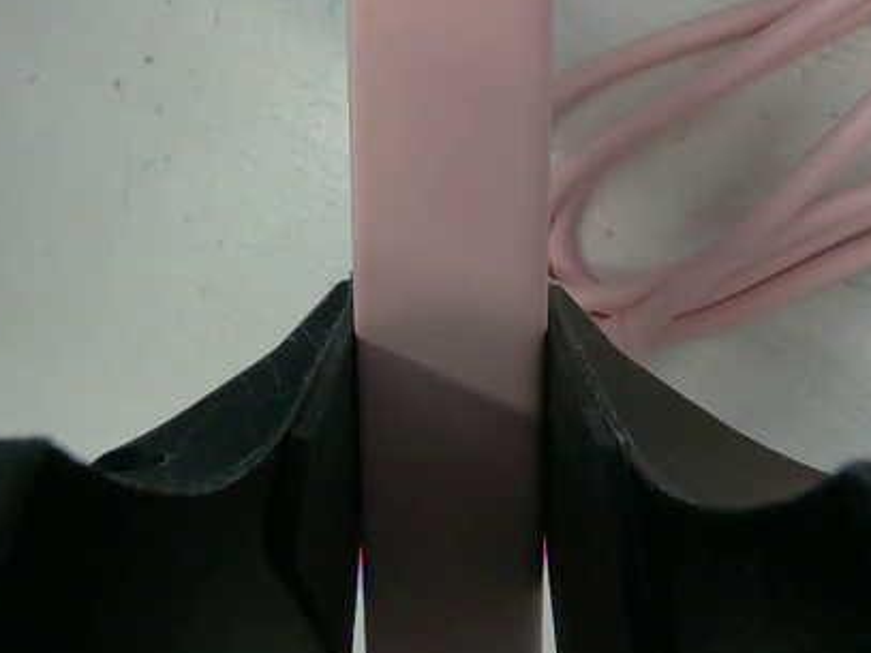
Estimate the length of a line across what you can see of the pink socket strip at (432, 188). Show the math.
Actual size ≈ 2.5 cm
Edge pixels: (354, 188), (546, 188)
Apparent size = 546 − 354 = 192 px
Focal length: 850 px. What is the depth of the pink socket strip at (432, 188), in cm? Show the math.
Distance = focal length × actual size ÷ apparent size = 850 × 2.5 ÷ 192 = 11.1 cm
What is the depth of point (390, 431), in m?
0.117
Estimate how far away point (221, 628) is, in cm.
6.1
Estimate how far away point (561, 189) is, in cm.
22.7
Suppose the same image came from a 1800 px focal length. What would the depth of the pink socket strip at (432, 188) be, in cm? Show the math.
Distance = focal length × actual size ÷ apparent size = 1800 × 2.5 ÷ 192 = 23.4 cm
